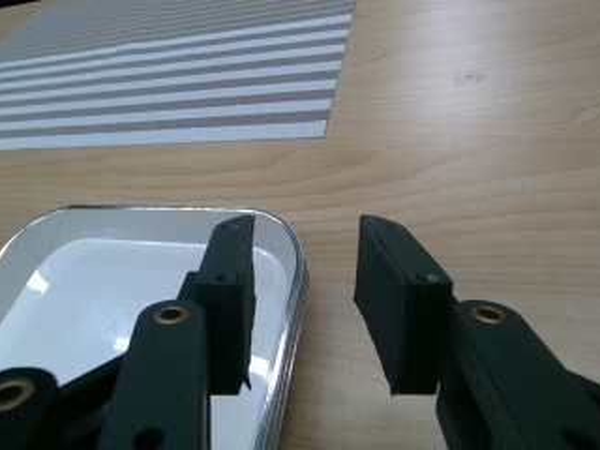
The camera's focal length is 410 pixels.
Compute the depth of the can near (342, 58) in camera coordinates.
I can't find the can in this picture.

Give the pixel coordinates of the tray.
(92, 289)

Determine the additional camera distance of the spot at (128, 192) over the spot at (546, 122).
1.3 in more distance.

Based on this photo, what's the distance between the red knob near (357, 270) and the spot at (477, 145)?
I don't see any red knob in this image.

